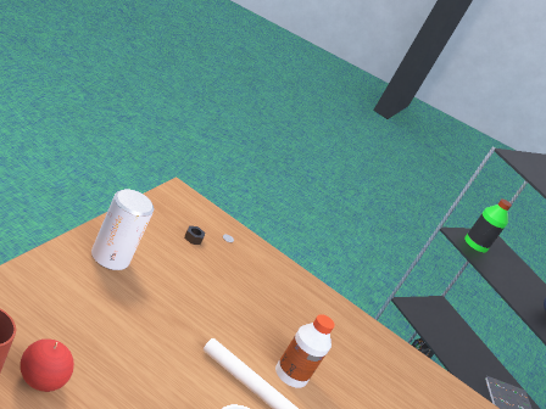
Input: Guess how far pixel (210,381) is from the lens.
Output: Approx. 1.28 m.
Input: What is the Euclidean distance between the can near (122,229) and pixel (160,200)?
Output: Approx. 0.29 m.
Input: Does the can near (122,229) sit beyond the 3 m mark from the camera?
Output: No.
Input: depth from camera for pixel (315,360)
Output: Approx. 1.33 m.
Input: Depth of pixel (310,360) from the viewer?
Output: Approx. 1.32 m.
